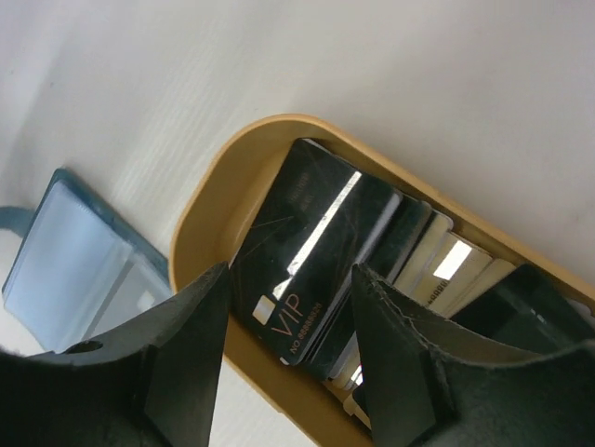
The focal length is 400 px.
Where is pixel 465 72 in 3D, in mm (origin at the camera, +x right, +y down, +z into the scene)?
(72, -65, 172)

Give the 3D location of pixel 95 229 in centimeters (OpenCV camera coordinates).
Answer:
(-12.2, 0.4, 24.0)

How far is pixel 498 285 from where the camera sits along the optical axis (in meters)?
0.147

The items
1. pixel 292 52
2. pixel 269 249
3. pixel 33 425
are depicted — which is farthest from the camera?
pixel 292 52

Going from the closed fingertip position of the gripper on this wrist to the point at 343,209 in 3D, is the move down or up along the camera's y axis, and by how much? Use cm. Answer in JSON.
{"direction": "up", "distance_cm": 2.3}

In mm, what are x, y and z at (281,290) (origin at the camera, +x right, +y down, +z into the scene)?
(-7, 29, 176)

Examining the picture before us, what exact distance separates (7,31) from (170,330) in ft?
1.038

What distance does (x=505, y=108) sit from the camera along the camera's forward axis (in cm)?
16.6

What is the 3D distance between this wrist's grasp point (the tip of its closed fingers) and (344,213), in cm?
3.5

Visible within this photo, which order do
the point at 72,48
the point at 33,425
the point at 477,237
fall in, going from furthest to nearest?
the point at 72,48, the point at 477,237, the point at 33,425

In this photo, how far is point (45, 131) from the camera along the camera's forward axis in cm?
26.9

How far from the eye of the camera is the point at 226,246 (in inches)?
7.60

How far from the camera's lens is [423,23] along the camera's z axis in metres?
0.179

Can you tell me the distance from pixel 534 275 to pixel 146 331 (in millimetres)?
128

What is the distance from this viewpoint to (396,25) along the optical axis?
0.184 metres

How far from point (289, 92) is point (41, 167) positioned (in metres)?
0.185

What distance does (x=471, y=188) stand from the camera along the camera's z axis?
6.71 inches

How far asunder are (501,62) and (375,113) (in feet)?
0.180

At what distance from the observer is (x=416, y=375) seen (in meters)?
0.070

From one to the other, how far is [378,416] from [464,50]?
0.496ft

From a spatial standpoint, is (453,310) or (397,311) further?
(453,310)

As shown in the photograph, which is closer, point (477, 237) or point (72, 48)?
point (477, 237)

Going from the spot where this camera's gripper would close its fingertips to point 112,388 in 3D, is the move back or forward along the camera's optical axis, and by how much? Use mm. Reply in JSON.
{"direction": "back", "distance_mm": 97}

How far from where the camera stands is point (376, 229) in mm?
161

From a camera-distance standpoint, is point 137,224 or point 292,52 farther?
point 137,224

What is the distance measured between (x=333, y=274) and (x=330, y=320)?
0.020 m

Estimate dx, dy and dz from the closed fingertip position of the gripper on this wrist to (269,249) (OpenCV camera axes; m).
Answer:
(-0.010, -0.006, 0.031)
